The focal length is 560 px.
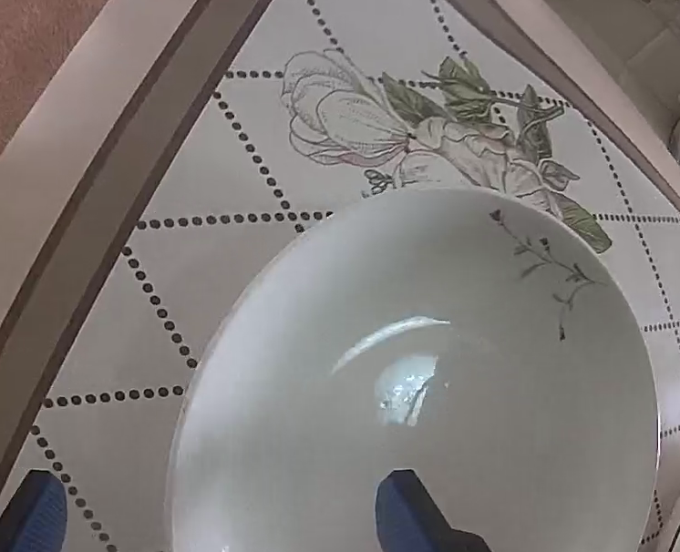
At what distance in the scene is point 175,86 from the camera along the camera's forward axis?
7.61 inches

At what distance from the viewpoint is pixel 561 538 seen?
22.7 centimetres

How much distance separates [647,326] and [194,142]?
0.24m

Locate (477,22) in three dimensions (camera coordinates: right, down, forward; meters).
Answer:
(0.072, -0.123, 0.249)

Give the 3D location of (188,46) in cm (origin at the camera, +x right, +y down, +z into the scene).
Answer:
(-5.4, -9.0, 19.7)

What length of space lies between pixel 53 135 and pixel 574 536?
275mm

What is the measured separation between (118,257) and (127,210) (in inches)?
0.66

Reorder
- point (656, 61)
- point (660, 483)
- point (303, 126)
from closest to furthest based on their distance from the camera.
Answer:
point (303, 126) → point (660, 483) → point (656, 61)

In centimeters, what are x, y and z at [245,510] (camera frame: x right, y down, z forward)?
(-3.1, 8.2, 18.1)

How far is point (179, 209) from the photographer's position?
18.8 centimetres

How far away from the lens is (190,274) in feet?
0.61

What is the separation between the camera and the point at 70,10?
181mm

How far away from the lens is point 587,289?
0.714 ft

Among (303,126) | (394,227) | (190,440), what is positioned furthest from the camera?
(303,126)

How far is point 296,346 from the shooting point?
19.0 cm

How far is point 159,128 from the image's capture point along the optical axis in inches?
7.45

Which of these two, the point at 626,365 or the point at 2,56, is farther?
the point at 626,365

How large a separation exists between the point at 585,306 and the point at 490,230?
5.8cm

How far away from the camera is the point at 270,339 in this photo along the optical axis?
179 millimetres

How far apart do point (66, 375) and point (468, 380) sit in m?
0.15

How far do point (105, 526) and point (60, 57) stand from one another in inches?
6.78

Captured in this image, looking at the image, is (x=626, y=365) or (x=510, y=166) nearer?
(x=626, y=365)

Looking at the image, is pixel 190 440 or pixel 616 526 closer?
pixel 190 440
